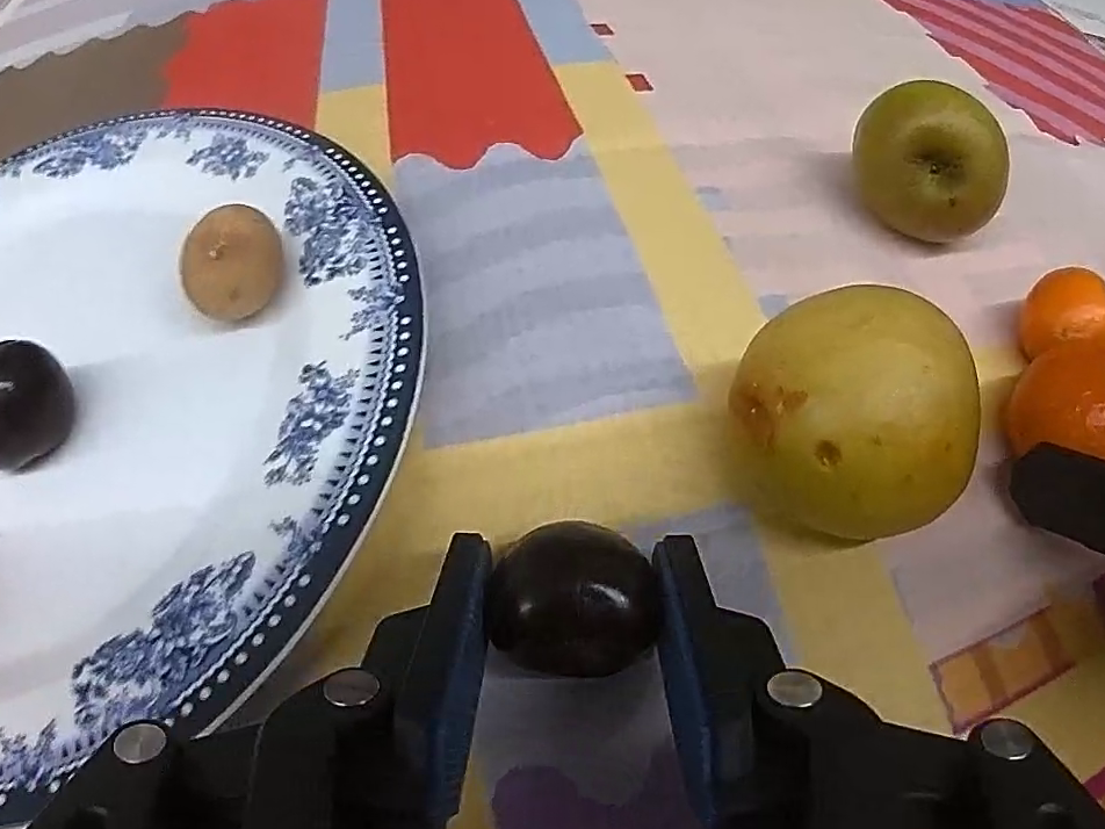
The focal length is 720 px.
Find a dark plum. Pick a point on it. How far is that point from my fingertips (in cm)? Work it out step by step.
Where the fingertips would meet: pixel (570, 561), depth ≈ 13.1 cm
Dark plum: pixel (569, 604), depth ≈ 10.3 cm
Forward = object depth - fingertip depth = 10.3 - 13.1 = -2.8 cm
Right of the fingertips ≈ 0.0 cm
Down from the fingertips ≈ -0.1 cm
Distance = √(forward² + right² + down²) = √((-2.8)² + 0.0² + (-0.1)²) = 2.8 cm
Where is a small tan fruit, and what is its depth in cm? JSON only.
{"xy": [228, 259], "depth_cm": 14.9}
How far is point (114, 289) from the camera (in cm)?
16.5
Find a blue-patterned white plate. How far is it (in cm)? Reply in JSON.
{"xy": [144, 572], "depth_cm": 11.7}
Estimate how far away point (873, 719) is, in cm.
7.0
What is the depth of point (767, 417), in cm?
11.9
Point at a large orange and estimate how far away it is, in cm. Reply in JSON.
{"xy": [1085, 399], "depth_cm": 12.8}
